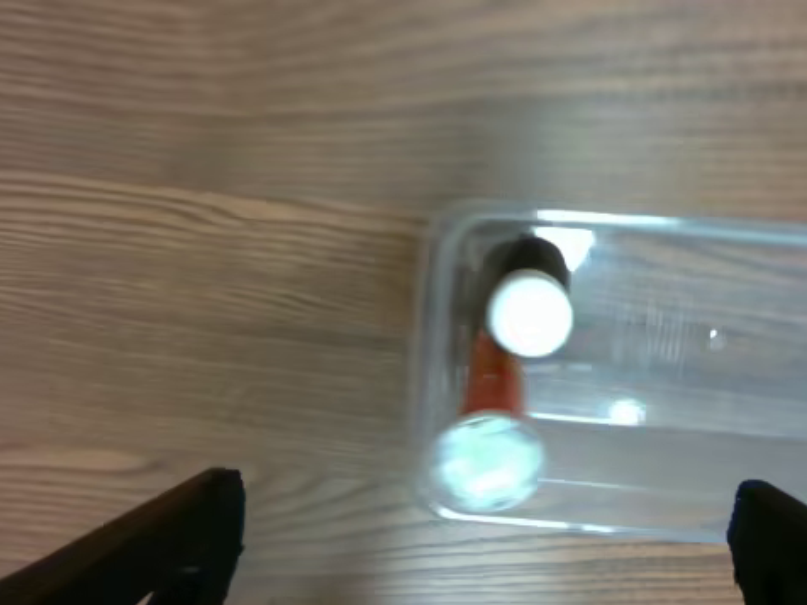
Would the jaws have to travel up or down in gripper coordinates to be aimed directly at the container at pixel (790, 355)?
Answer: down
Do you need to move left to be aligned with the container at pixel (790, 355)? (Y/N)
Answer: N
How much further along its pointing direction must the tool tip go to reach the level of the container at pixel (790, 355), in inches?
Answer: 8.0 in
